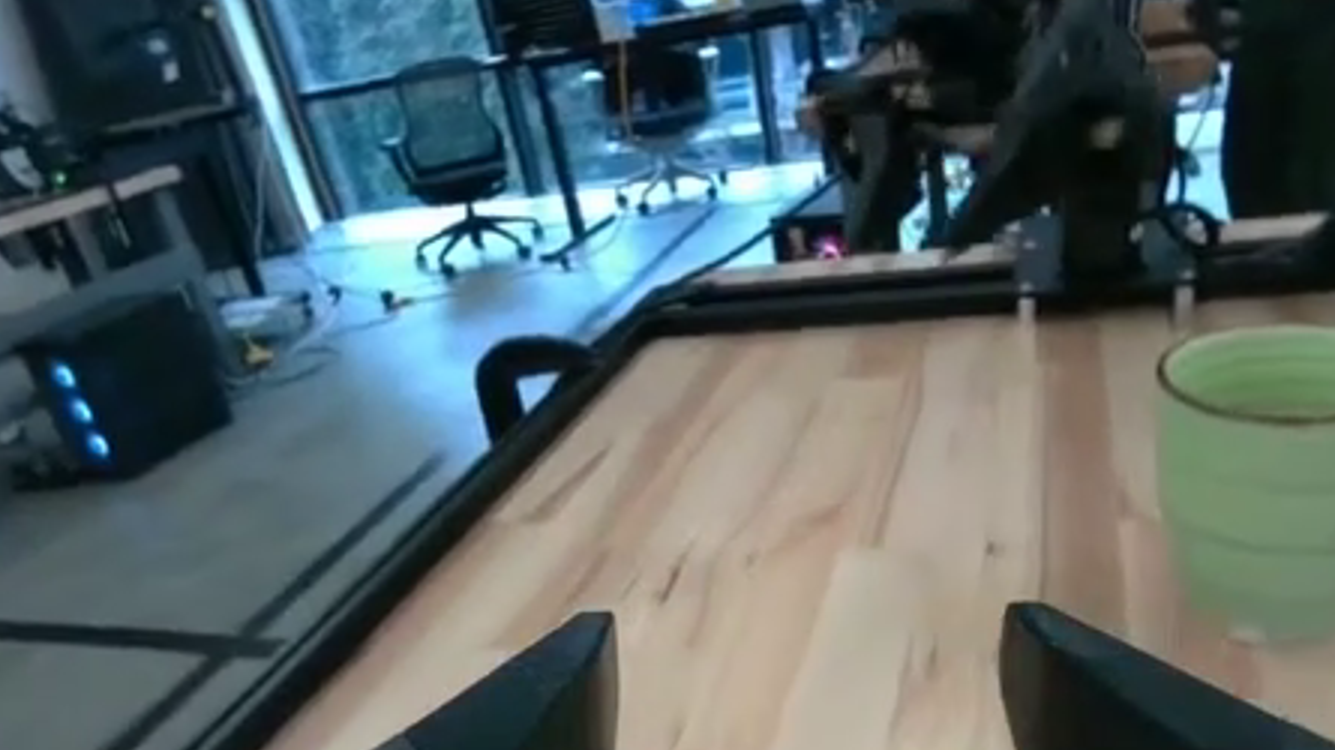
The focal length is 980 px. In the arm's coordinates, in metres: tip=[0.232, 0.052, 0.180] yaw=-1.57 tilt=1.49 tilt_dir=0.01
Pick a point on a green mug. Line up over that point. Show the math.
Green mug: at (1291, 472)
Spot straight below the gripper: below the image
Error right in the image ≈ 0.168 m
Error up in the image ≈ 0.203 m
Image right, in the arm's axes = (cos(yaw), sin(yaw)) = (cos(-1.57), sin(-1.57)) = (0.001, -1.000)
Image up, in the arm's axes = (-sin(yaw), cos(yaw)) = (1.000, 0.001)
Move = error right * image right + error up * image up = 0.168 * (0.001, -1.000) + 0.203 * (1.000, 0.001) = (0.203, -0.168) m
New position = tip + move = (0.232, 0.052) + (0.203, -0.168) = (0.435, -0.116) m
Length of the move = sqrt(0.203^2 + (-0.168)^2) = 0.264 m
Lined up before moving (within 0.02 m)? 0.264 >= 0.02, so no
